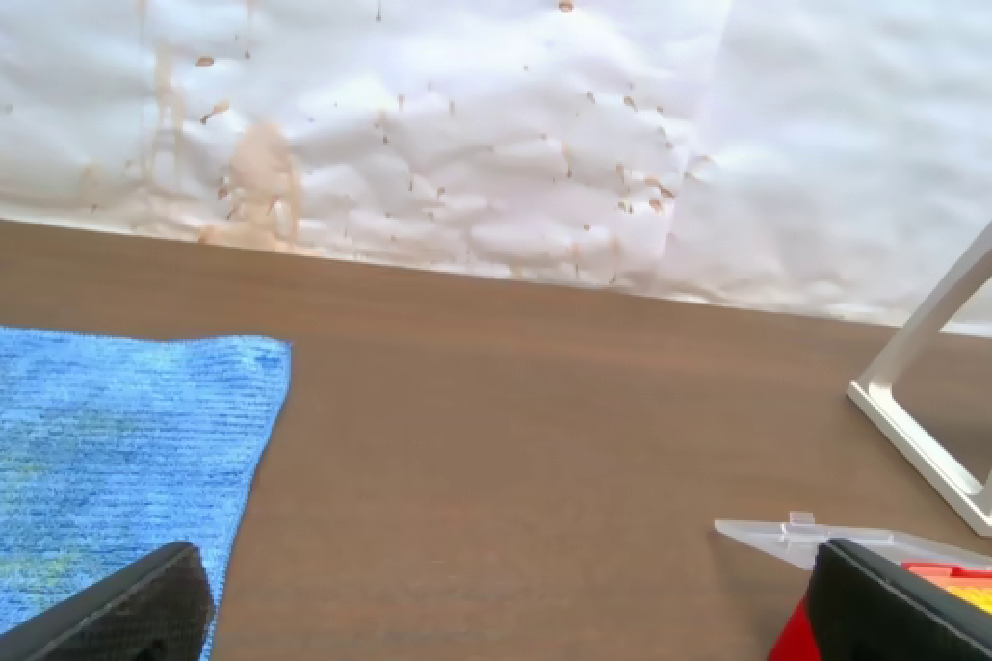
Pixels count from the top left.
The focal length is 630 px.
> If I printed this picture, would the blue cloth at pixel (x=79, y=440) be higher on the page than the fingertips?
yes
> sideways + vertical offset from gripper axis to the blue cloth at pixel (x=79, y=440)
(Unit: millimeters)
244mm to the left; 125mm down
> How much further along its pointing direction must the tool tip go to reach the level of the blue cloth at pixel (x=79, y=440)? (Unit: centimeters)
20.0cm
